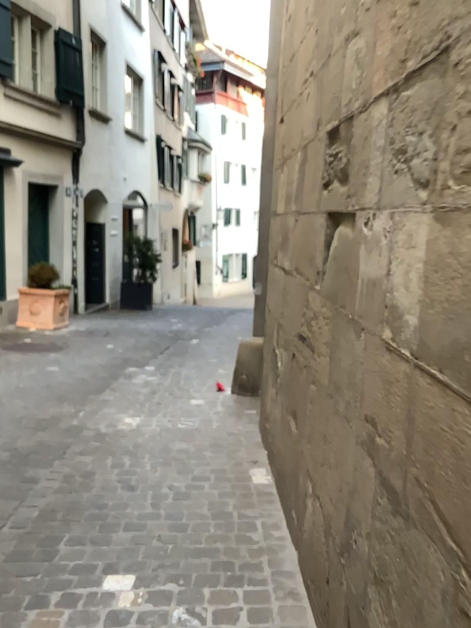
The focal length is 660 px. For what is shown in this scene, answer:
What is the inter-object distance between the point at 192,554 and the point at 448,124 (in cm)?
200

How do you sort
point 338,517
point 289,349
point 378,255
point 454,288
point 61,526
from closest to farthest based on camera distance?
point 454,288, point 378,255, point 338,517, point 61,526, point 289,349

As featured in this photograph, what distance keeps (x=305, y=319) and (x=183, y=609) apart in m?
1.18

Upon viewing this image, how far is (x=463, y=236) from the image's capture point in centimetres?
107

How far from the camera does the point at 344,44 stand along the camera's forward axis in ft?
7.24

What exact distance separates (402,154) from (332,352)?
30.9 inches

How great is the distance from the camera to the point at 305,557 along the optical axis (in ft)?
7.59

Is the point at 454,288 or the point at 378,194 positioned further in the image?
the point at 378,194

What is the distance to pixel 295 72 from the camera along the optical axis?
11.2 ft

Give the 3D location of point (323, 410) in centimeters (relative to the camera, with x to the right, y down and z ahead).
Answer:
(29, 32, 220)

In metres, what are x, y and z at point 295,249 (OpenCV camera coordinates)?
(0.29, -0.32, 3.18)

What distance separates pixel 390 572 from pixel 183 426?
3042mm

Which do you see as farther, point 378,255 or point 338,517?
point 338,517

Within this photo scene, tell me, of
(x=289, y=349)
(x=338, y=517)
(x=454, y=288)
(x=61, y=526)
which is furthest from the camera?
(x=289, y=349)

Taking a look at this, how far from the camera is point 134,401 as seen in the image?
16.3ft

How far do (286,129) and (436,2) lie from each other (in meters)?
2.39

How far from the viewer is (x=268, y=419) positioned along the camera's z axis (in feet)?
12.1

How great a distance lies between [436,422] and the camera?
3.84ft

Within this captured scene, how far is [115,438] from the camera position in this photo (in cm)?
407

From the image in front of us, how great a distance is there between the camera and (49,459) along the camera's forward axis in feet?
12.0

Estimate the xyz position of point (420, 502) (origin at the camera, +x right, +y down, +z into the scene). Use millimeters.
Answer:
(344, 349, 1240)

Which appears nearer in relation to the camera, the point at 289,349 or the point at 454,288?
the point at 454,288

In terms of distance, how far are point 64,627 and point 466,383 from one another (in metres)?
1.71
